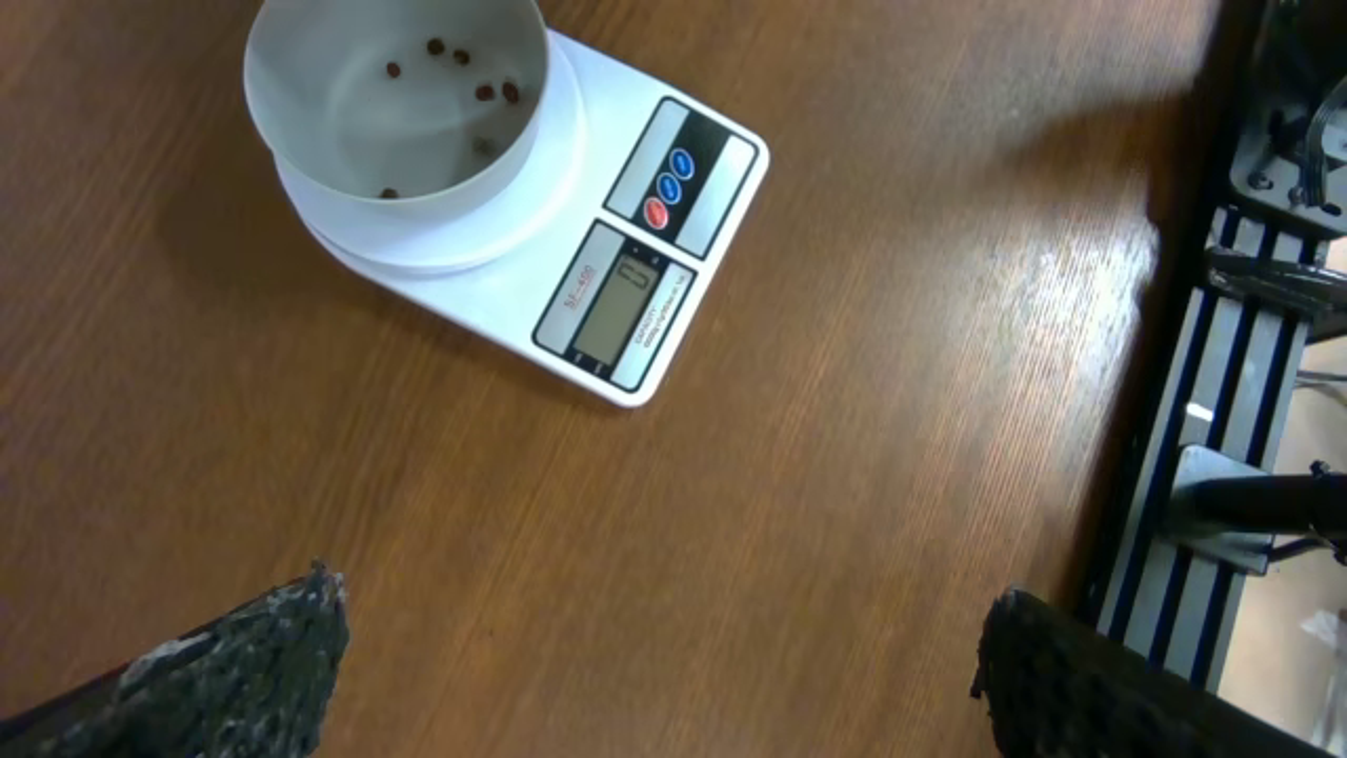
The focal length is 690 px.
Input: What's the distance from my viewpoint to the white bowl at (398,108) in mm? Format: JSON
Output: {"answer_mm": 312}
